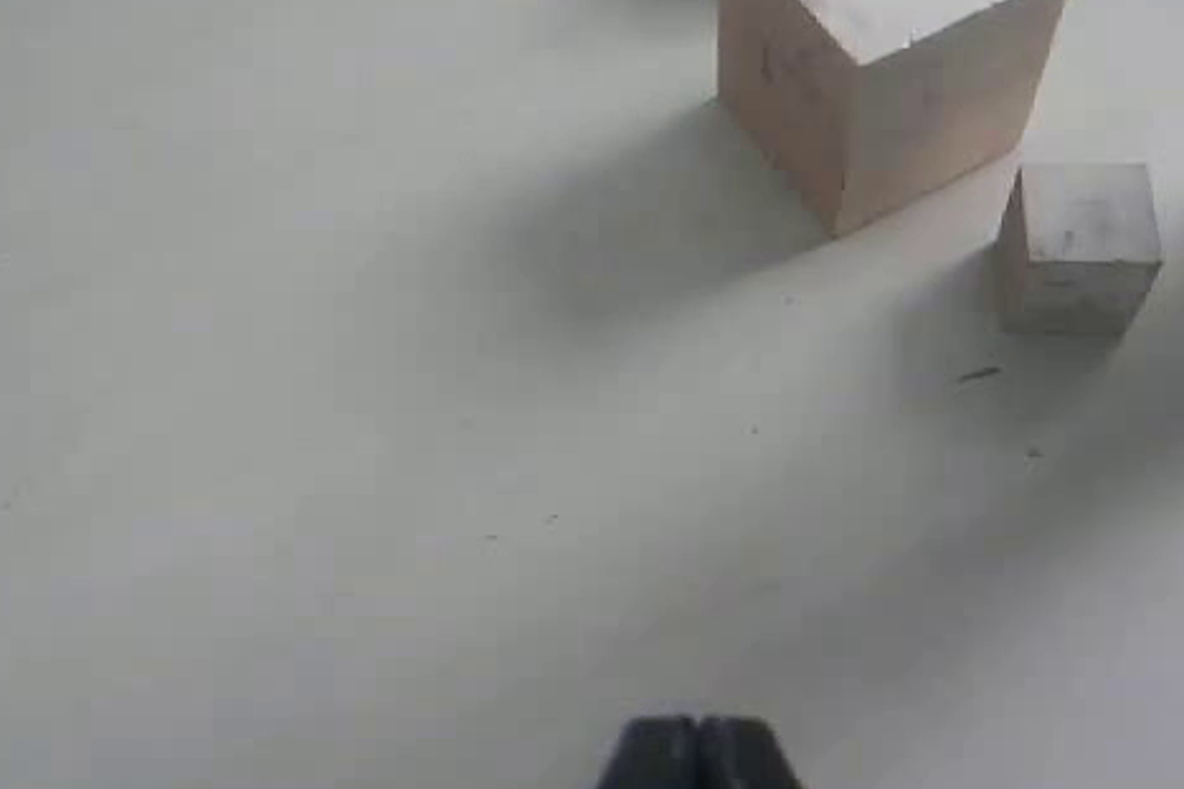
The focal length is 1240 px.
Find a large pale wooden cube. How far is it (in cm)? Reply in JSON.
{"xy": [883, 52], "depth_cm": 36.5}
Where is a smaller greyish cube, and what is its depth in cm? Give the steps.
Location: (1081, 242)
Edge pixels: (1078, 166), (1078, 333)
Apparent span = 333 - 166 = 167 px
Physical span ≈ 5.3 cm
Distance from the camera = focal length · physical span / apparent span = 1240 · 5.3 / 167 = 39.4 cm
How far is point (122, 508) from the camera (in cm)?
38.8
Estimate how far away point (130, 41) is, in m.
0.48
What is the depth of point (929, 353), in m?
0.41
